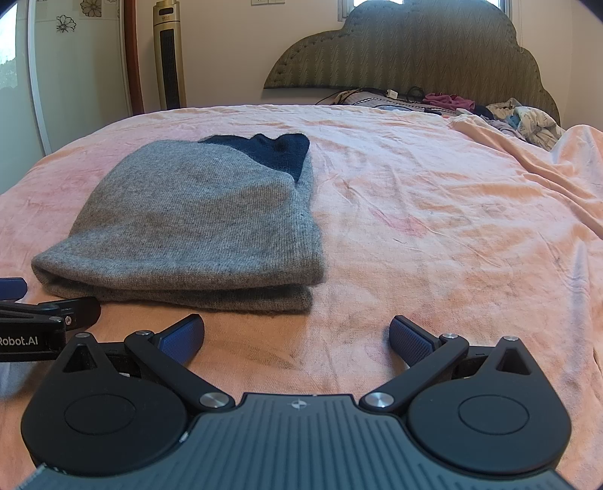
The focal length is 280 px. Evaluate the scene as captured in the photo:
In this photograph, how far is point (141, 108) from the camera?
49.68 inches

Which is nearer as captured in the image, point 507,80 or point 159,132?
point 159,132

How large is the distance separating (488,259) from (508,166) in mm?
315

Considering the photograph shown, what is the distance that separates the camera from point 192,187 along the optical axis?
20.0cm

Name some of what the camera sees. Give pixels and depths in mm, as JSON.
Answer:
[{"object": "padded headboard", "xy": [415, 53], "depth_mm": 1092}, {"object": "tower fan", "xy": [170, 57], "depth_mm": 948}]

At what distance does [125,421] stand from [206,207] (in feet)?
0.521

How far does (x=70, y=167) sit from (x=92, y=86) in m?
0.965

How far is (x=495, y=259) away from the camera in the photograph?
176mm

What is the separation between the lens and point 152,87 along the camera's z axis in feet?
3.981

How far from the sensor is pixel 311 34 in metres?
1.081

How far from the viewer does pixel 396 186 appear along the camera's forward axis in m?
0.267

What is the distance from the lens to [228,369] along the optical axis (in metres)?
0.121

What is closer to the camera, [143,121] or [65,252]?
[65,252]

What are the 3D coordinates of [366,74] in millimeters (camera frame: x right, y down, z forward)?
(344, -903, 1189)

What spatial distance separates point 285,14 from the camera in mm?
1008

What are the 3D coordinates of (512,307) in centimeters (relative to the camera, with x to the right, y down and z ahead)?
(13.8, 3.6, 13.9)

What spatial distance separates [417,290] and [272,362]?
96 mm

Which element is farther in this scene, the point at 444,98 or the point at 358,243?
the point at 444,98
